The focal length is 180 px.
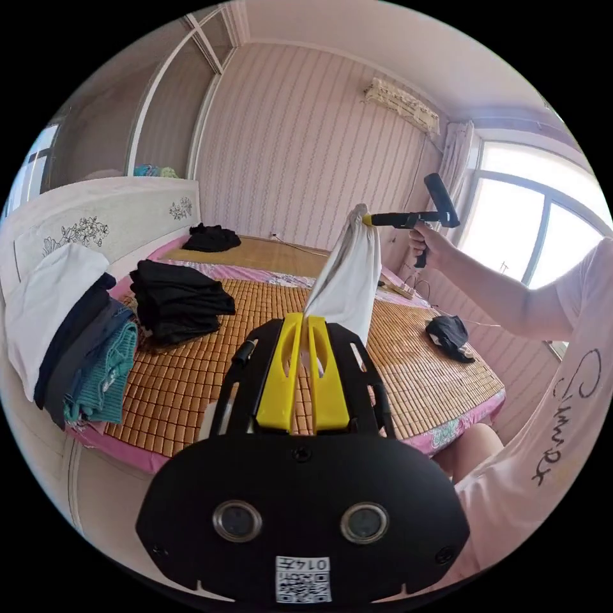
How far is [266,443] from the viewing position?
4.8 centimetres

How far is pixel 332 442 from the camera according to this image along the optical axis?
0.160ft
